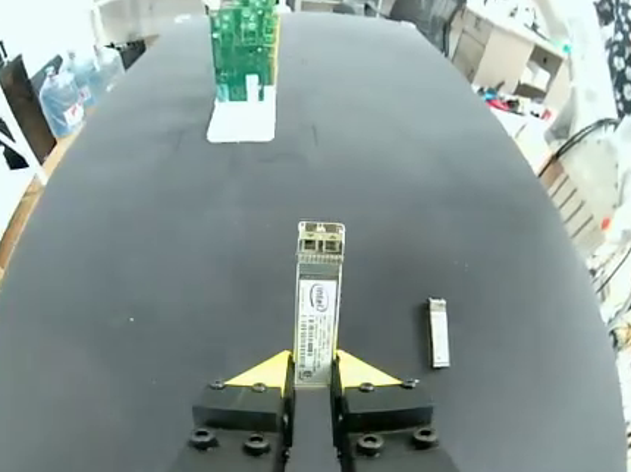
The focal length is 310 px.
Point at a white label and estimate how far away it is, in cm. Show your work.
Position in the image: (316, 293)
Endpoints: (296, 331), (333, 334)
Apparent span = sqrt((333 - 296)^2 + (334 - 331)^2) = 37 px
Physical span ≈ 1.2 cm
Distance = focal length * physical span / apparent span = 310 * 1.2 / 37 = 10.1 cm
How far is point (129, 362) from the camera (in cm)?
19.0
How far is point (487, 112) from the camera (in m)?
0.454
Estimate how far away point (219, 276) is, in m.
0.241
